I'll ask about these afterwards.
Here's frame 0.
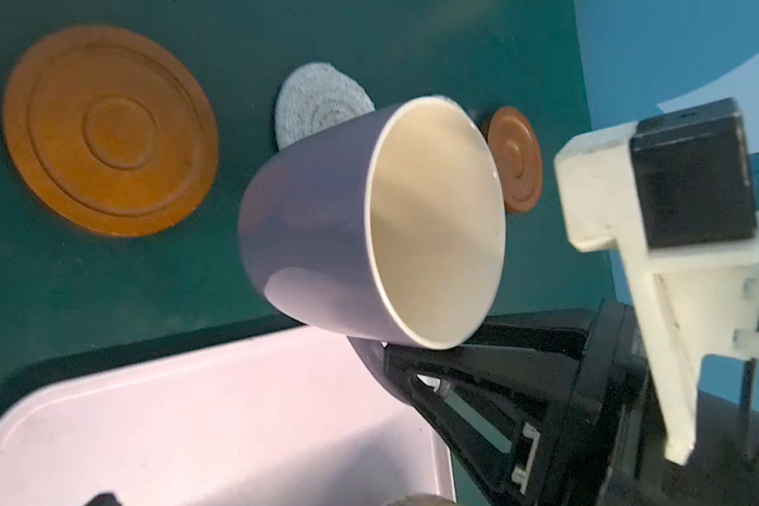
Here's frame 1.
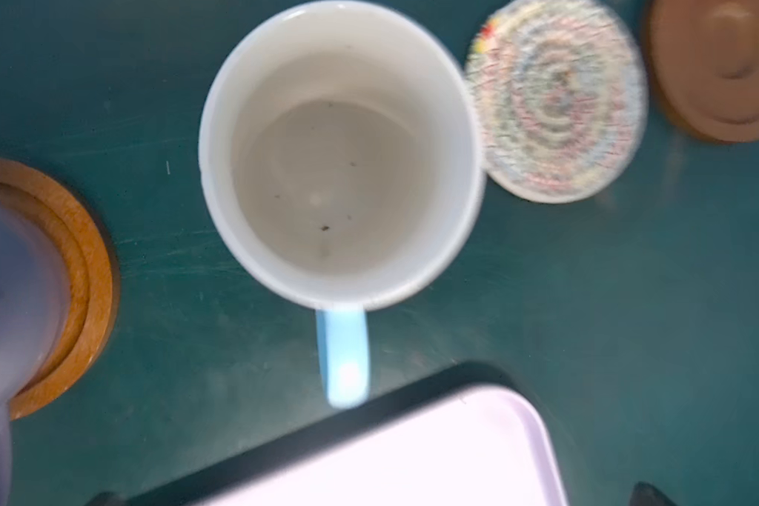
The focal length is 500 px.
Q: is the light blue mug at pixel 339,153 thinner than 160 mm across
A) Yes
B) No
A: A
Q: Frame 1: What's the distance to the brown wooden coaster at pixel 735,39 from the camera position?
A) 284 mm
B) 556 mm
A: A
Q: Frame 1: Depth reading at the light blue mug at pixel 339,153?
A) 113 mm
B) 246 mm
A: B
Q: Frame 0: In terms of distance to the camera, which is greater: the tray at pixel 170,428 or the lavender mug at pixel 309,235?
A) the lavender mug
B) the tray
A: B
